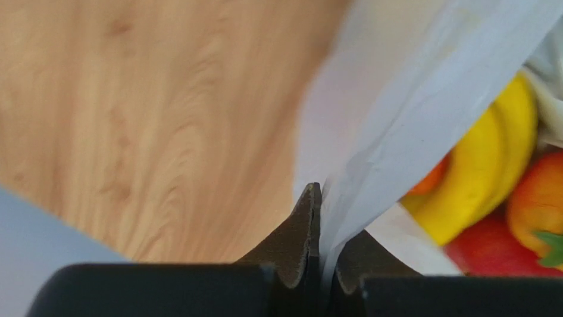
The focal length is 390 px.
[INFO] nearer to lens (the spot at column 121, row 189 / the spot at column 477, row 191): spot at column 477, row 191
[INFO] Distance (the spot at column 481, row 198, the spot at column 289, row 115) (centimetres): 15.9
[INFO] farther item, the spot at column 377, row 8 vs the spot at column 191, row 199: spot at column 191, row 199
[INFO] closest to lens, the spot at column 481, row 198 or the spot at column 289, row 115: spot at column 481, row 198
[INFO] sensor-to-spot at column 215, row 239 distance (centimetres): 43.7
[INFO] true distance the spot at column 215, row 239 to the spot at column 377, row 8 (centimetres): 29.9
